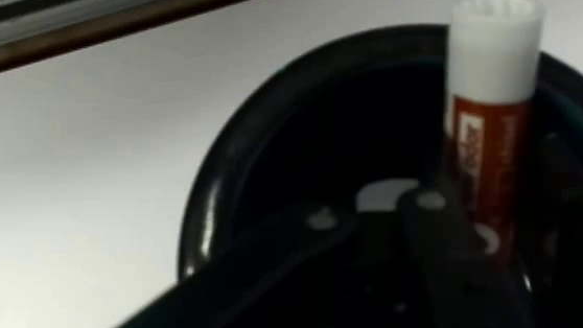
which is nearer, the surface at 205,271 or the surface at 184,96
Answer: surface at 205,271
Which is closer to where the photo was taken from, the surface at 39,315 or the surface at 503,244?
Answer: surface at 503,244
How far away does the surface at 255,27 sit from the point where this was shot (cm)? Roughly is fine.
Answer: 27
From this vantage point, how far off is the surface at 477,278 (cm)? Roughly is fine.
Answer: 10
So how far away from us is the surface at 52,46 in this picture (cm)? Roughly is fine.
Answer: 27
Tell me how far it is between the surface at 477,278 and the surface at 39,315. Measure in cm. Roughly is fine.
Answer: 17
